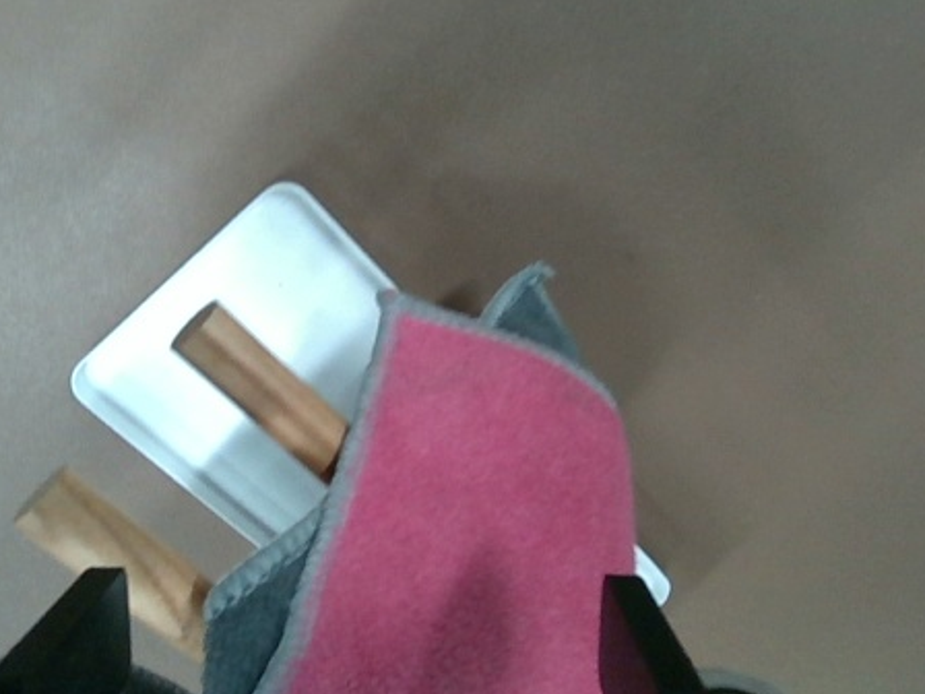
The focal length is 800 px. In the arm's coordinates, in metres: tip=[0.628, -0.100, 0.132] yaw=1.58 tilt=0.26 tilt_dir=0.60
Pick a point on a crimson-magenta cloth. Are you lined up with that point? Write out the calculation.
Crimson-magenta cloth: pixel (432, 676)
Going straight down, the gripper lands at: (367, 621)
Gap right in the picture ≈ 0.013 m
Gap up in the picture ≈ -0.013 m
Picture right, in the arm's axes = (cos(yaw), sin(yaw)) = (cos(1.58), sin(1.58)) = (-0.009, 1.000)
Picture up, in the arm's axes = (-sin(yaw), cos(yaw)) = (-1.000, -0.009)
Move = gap right × picture right + gap up × picture up = 0.013 × (-0.009, 1.000) + (-0.013) × (-1.000, -0.009) = (0.013, 0.013) m
New position = tip + move = (0.628, -0.100) + (0.013, 0.013) = (0.641, -0.087) m
Distance to move = √(0.013² + 0.013²) = 0.018 m
Lined up (within 0.02 m)? 0.018 < 0.02, so yes
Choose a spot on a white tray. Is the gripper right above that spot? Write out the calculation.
White tray: pixel (290, 273)
Going straight down, the gripper lands at: (367, 621)
Gap right in the picture ≈ -0.013 m
Gap up in the picture ≈ 0.042 m
Picture right, in the arm's axes = (cos(yaw), sin(yaw)) = (cos(1.58), sin(1.58)) = (-0.009, 1.000)
Picture up, in the arm's axes = (-sin(yaw), cos(yaw)) = (-1.000, -0.009)
Move = gap right × picture right + gap up × picture up = -0.013 × (-0.009, 1.000) + 0.042 × (-1.000, -0.009) = (-0.042, -0.013) m
New position = tip + move = (0.628, -0.100) + (-0.042, -0.013) = (0.586, -0.113) m
Distance to move = √((-0.042)² + (-0.013)²) = 0.044 m
Lined up (within 0.02 m)? 0.044 ≥ 0.02, so no
